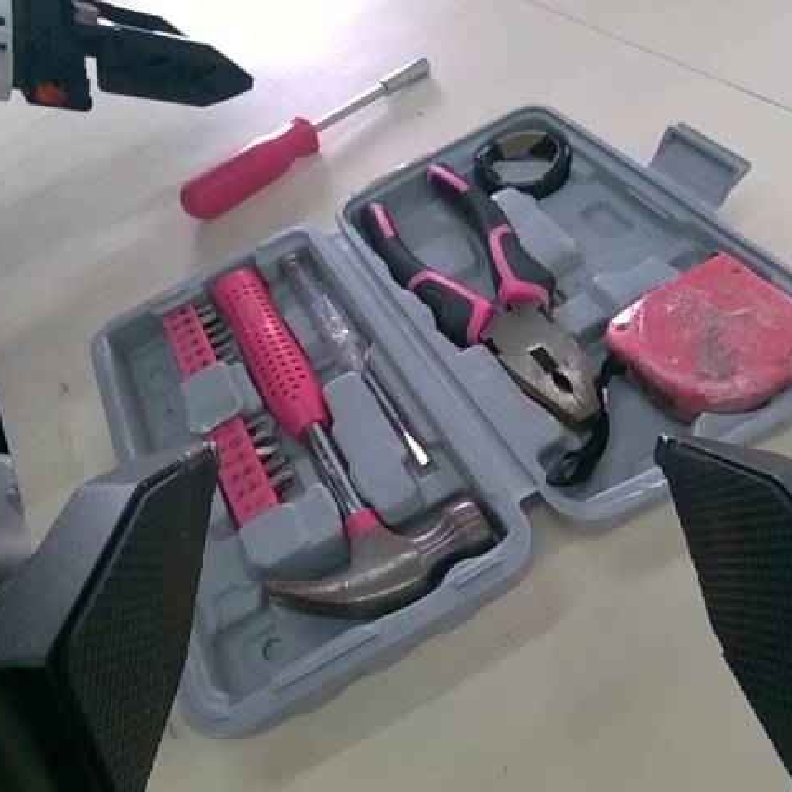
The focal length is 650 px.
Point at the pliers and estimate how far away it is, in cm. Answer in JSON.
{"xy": [533, 347], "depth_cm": 24.0}
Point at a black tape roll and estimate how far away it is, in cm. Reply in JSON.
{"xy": [533, 144], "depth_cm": 31.7}
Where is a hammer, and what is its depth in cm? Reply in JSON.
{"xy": [395, 570], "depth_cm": 20.2}
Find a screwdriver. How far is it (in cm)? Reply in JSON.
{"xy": [230, 182], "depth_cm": 36.4}
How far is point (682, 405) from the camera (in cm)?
21.2
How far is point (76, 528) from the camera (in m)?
0.069
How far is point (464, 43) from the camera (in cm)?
42.3
